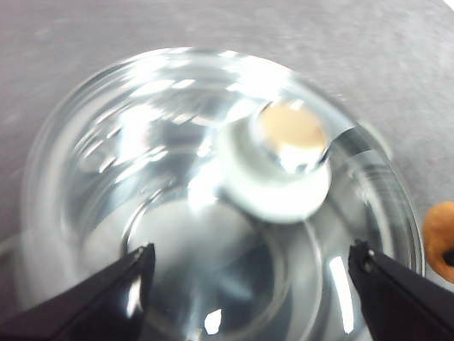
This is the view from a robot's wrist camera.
### Side of the orange-brown potato at pixel (451, 226) with respect to the end effector: left or right?
Right.

### In a straight line, how far is the lid at pixel (248, 230) from the fingertips? Roughly is fine.
Around 231 millimeters.

### Camera-to-orange-brown potato at pixel (451, 226) range? Roughly is fine.
Around 276 millimeters.

